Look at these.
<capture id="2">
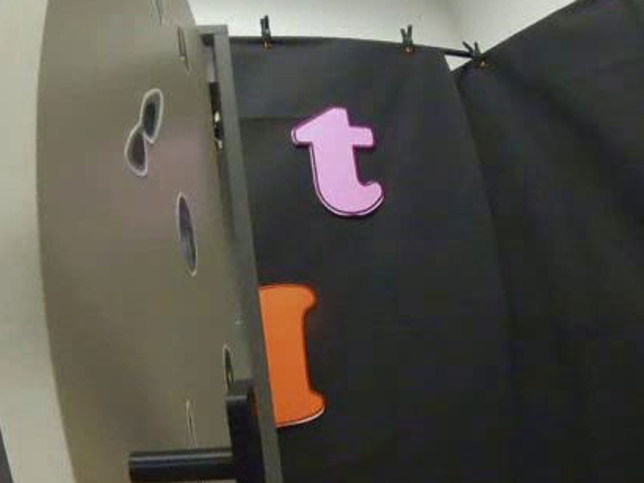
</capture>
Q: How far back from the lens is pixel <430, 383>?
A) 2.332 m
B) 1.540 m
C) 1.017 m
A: C)
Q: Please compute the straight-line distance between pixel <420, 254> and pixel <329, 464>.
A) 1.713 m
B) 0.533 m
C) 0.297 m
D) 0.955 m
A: B)
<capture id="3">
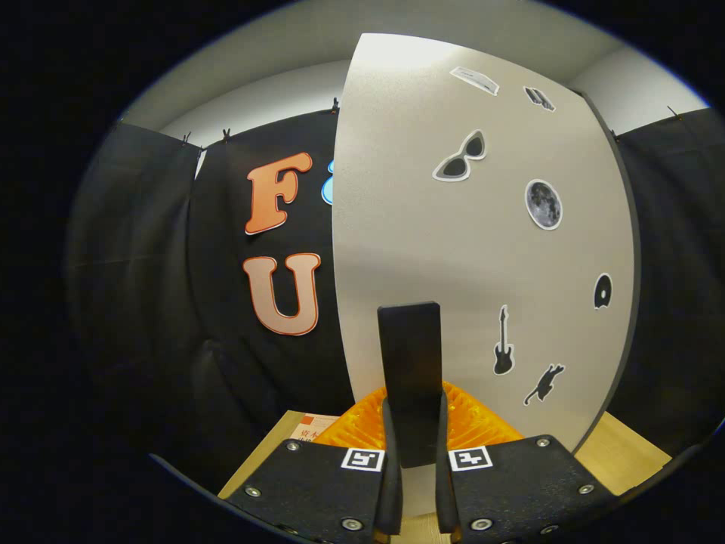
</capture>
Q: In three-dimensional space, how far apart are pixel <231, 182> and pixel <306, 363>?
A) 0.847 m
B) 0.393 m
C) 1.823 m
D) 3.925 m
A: A)
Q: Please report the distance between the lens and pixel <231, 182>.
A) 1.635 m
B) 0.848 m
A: B)
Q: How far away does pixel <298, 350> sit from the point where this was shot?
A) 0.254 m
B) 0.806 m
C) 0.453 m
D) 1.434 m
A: B)
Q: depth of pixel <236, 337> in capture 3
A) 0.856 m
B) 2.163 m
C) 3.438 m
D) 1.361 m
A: A)
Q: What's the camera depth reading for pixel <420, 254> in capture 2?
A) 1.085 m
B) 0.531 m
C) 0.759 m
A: A)
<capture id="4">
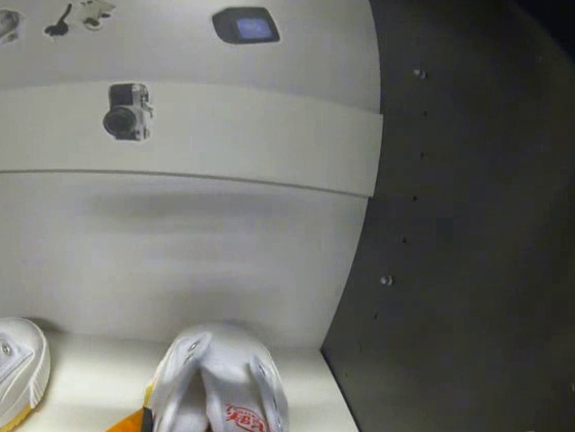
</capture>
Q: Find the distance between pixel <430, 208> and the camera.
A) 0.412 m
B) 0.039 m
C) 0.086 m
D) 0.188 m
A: D)
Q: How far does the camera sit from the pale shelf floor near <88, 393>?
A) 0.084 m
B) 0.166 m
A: B)
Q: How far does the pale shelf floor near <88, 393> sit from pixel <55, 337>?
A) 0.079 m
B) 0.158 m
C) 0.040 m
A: A)
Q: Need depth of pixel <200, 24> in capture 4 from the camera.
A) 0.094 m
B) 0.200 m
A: B)
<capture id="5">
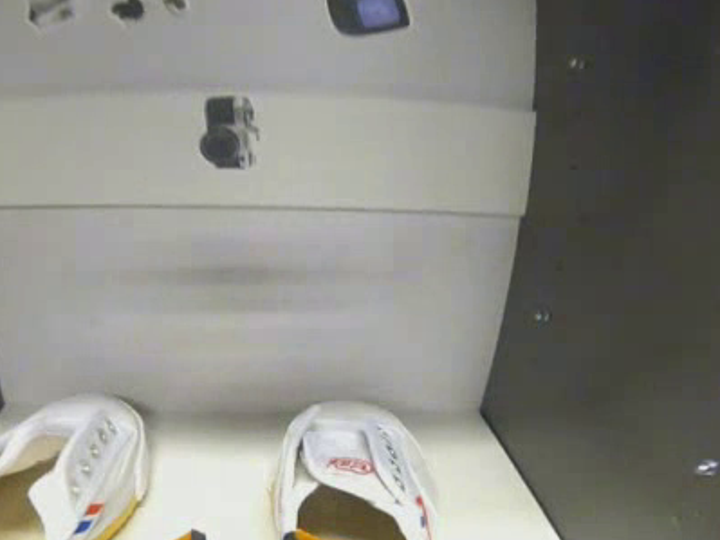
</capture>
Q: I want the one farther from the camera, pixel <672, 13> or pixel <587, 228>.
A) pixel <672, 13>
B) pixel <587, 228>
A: B)
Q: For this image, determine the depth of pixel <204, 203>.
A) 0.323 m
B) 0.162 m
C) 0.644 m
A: A)
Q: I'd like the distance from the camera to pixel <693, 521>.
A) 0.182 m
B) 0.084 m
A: A)
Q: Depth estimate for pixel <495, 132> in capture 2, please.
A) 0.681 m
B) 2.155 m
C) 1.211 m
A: C)
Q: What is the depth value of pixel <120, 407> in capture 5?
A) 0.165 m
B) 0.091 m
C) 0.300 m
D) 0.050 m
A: C)
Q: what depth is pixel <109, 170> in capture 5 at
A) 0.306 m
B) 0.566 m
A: A)
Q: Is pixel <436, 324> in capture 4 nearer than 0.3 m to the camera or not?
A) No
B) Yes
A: B)
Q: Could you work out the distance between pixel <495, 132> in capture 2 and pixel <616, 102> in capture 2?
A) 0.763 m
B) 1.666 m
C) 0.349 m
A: C)
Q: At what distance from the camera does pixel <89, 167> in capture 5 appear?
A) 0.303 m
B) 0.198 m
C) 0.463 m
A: A)
